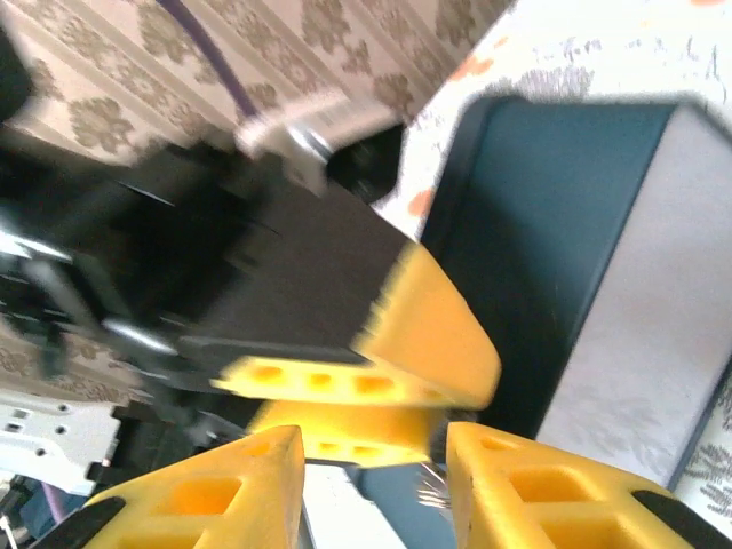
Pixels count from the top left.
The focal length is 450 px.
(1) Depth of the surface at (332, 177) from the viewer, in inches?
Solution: ~6.6 inches
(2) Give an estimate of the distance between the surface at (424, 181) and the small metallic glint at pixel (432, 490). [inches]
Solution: ~16.2 inches
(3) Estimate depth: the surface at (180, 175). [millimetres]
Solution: ~108 millimetres
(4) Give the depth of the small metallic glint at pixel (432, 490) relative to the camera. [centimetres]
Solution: ~14.6 centimetres
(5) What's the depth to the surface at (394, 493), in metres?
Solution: ~0.164 metres
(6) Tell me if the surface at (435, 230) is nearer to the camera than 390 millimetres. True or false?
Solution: True
